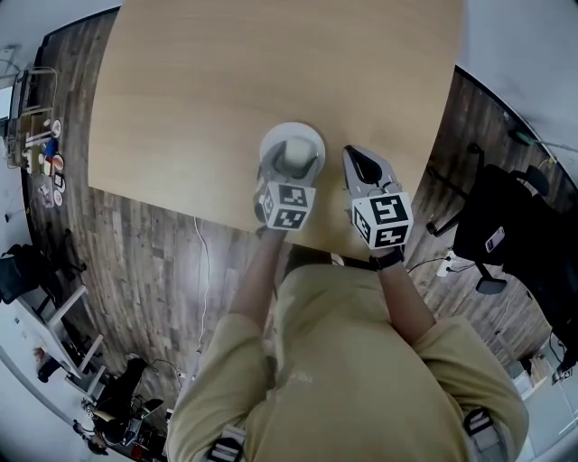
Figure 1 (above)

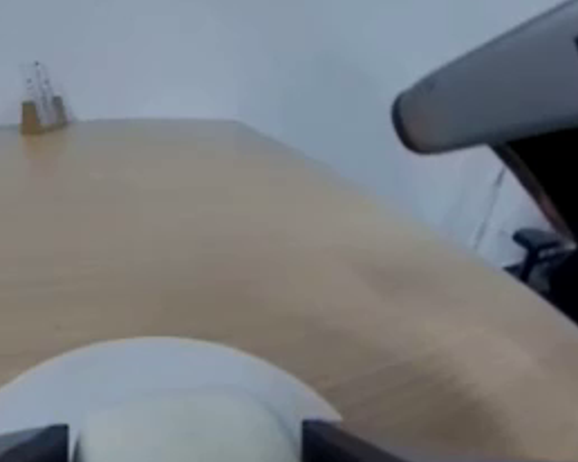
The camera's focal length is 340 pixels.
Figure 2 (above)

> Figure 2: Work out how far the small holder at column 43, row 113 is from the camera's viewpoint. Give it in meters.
0.479
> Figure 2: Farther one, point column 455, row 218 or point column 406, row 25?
point column 455, row 218
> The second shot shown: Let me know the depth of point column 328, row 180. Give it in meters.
0.470
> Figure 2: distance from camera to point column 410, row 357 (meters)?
0.205
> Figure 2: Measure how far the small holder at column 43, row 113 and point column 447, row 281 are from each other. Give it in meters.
0.638
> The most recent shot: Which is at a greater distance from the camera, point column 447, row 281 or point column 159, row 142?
point column 159, row 142
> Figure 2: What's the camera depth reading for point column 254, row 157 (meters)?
0.501
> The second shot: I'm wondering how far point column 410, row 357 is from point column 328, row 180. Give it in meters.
0.301
